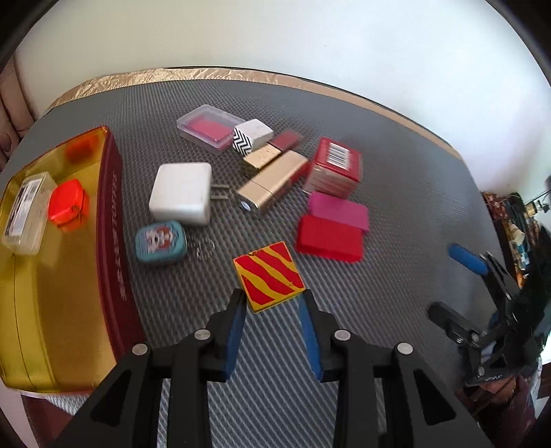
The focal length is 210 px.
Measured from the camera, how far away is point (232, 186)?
0.659 feet

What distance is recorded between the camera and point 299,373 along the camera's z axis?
0.461ft

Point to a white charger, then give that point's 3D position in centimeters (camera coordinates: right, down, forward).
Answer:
[181,193], at (-7.1, -3.4, 15.4)

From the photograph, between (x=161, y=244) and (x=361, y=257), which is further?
(x=361, y=257)

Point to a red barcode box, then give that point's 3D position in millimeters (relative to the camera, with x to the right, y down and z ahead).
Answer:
[336, 169], at (59, -61, 177)

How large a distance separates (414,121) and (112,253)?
67.4 cm

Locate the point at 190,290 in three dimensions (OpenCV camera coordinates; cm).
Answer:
(-6.3, 4.2, 15.4)

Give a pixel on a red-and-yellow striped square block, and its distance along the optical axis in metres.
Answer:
(269, 276), 0.116 metres

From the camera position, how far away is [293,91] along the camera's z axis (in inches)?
12.46

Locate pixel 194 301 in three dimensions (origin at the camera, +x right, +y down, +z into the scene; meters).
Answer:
(-0.059, 0.049, 0.151)

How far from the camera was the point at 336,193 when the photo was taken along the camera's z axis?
0.648 ft

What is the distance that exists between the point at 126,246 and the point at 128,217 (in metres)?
0.030

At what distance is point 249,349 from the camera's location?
143 mm

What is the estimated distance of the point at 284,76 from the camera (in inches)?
13.29

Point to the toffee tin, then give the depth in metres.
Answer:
[110,221], 0.132 metres

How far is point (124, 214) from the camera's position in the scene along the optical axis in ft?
0.548

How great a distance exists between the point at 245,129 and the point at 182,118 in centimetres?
8.7

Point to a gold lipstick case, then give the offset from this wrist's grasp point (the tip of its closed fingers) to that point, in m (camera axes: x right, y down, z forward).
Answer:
[272, 186], offset (0.001, -0.079, 0.053)

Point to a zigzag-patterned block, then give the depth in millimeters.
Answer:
(251, 140), 197 millimeters

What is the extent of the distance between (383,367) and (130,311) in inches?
6.30

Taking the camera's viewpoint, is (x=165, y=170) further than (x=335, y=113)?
No

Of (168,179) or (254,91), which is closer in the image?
(168,179)

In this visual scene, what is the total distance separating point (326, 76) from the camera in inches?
14.21
